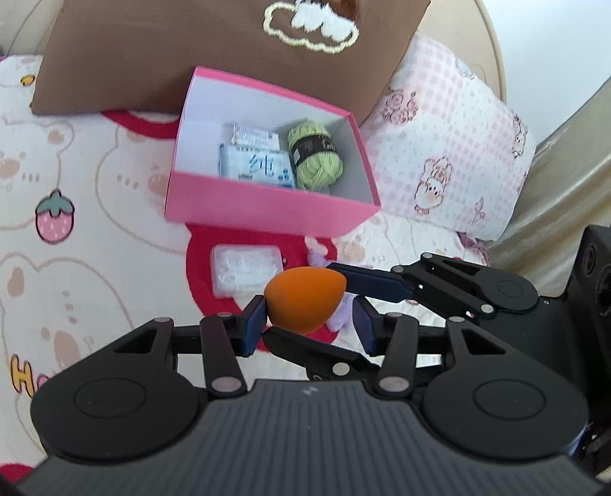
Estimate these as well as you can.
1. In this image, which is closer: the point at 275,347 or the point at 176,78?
point at 275,347
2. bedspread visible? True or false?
True.
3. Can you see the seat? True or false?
False.
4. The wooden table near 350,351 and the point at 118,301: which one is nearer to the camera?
Wooden table not visible.
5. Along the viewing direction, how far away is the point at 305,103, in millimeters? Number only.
446
